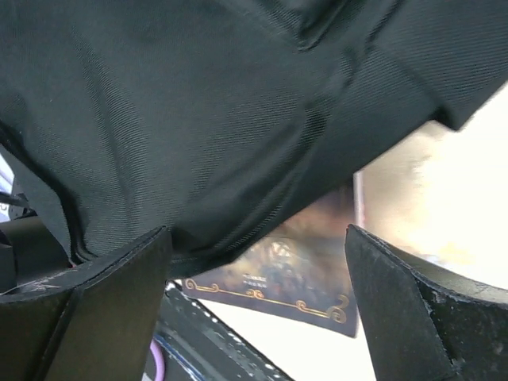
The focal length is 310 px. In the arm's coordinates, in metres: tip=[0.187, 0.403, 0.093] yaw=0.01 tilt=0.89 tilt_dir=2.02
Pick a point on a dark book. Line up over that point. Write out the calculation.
Dark book: pixel (291, 275)
Going straight down, the gripper lands at: (295, 217)
Error right in the image: about -0.003 m
Error up in the image: about -0.040 m
Image right, in the arm's axes = (cos(yaw), sin(yaw)) = (cos(0.01), sin(0.01)) = (1.000, 0.010)
Image up, in the arm's axes = (-sin(yaw), cos(yaw)) = (-0.010, 1.000)
Move = error right * image right + error up * image up = -0.003 * (1.000, 0.010) + (-0.040) * (-0.010, 1.000) = (-0.003, -0.040) m
New position = tip + move = (0.187, 0.403) + (-0.003, -0.040) = (0.184, 0.363) m
Length of the move = sqrt((-0.003)^2 + (-0.040)^2) = 0.040 m
Already lined up (within 0.02 m)? 0.040 >= 0.02, so no
